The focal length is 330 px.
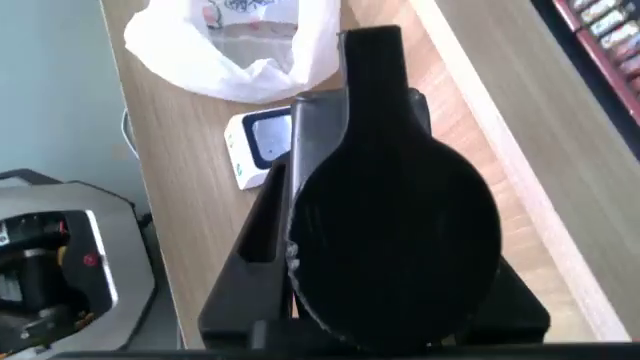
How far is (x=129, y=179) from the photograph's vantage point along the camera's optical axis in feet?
3.584

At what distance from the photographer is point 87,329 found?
2.694ft

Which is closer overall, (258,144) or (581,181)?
(581,181)

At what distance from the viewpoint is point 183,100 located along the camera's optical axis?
494 mm

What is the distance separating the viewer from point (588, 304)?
28.1 cm

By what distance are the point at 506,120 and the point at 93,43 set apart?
147.6cm

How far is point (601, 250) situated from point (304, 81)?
42.6cm

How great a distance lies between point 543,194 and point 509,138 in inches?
2.32

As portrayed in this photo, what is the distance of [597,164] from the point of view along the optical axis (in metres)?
0.346

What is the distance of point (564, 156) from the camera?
0.327 m

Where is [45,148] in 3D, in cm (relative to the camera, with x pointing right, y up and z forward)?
(-88.1, 9.5, 103.6)

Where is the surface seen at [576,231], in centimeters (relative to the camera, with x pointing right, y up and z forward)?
(22.5, -4.7, 28.8)

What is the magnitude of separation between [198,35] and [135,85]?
13.1 centimetres

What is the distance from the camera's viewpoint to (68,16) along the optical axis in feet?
4.124

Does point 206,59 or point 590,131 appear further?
point 206,59

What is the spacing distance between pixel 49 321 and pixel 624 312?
100.6cm

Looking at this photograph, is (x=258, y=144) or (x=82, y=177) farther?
(x=82, y=177)

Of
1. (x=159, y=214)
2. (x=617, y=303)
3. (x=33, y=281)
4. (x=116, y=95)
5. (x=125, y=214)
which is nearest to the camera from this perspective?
(x=617, y=303)

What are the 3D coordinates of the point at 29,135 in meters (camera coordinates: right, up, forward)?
(-0.932, 0.136, 1.035)

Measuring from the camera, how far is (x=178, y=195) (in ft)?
1.444

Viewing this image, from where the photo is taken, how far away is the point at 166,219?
16.67 inches

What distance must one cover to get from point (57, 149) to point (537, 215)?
4.260 feet

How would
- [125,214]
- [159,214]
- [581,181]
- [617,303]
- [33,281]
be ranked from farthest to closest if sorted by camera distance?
[125,214], [33,281], [159,214], [581,181], [617,303]
